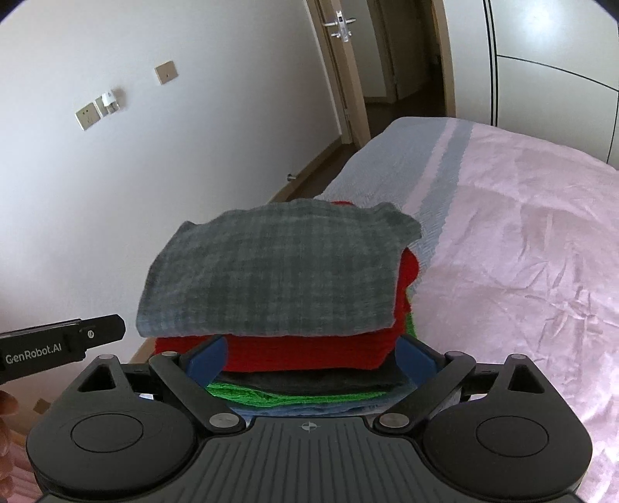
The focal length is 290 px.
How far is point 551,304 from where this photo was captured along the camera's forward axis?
37.5 centimetres

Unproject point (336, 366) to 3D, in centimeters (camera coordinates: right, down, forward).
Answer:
(2.4, 9.1, 25.0)

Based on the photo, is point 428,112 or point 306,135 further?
point 428,112

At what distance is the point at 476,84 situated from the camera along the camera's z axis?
1197 mm

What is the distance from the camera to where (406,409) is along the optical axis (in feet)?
0.199

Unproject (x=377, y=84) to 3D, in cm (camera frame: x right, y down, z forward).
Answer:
(63.9, -171.6, 225.9)

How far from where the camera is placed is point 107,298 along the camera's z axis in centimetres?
98.1

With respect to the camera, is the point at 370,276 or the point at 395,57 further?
the point at 395,57

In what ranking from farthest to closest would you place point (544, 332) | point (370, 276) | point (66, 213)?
point (66, 213) → point (544, 332) → point (370, 276)

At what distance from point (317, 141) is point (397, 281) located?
5.842 feet

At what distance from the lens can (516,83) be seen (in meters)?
1.041

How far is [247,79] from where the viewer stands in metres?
1.215

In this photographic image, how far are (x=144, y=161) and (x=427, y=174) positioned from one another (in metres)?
1.033

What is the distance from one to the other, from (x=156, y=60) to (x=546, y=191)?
1.421m

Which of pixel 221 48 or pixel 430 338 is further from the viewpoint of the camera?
pixel 221 48

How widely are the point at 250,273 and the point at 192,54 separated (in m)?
1.240

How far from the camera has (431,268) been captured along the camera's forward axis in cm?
49.2

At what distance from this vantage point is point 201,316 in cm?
23.6

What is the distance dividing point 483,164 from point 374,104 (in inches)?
87.92

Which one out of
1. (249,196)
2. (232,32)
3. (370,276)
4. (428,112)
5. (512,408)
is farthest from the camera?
(428,112)

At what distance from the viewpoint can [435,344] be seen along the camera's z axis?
405 millimetres

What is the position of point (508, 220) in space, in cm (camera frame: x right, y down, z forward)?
(43.8, -10.1, 51.4)

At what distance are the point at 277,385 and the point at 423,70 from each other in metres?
3.489
